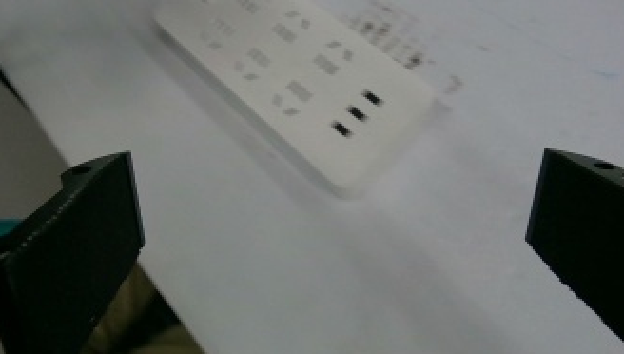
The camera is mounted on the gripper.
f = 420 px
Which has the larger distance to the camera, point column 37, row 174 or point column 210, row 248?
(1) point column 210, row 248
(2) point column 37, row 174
2

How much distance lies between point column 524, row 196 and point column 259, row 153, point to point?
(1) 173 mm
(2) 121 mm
1

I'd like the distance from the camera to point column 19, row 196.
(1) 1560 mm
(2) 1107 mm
2

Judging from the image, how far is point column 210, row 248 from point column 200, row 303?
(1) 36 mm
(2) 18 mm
1

